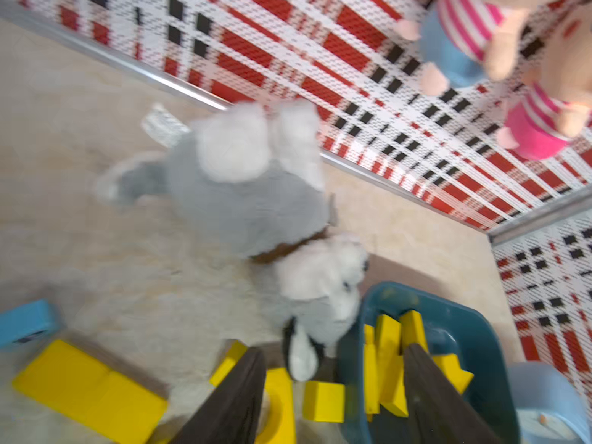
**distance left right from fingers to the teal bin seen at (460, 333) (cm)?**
right by 19.6

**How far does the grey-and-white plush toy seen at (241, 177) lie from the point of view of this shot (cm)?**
21.8

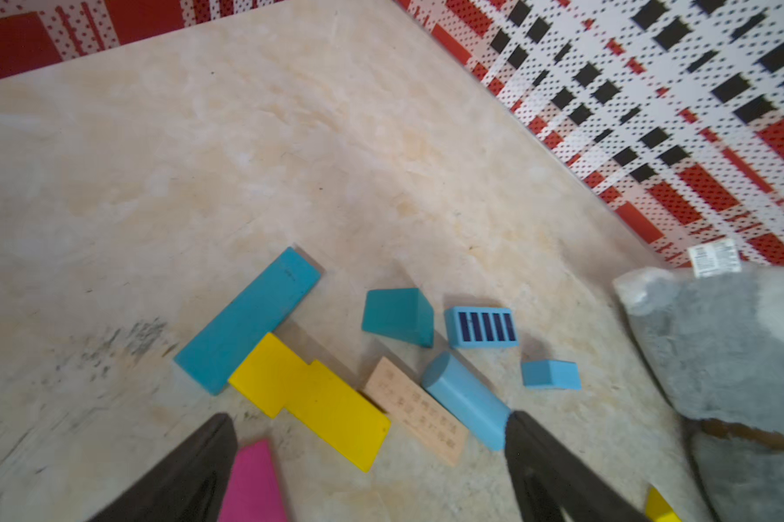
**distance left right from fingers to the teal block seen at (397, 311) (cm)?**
right by 2.0

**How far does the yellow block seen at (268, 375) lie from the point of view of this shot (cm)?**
15.5

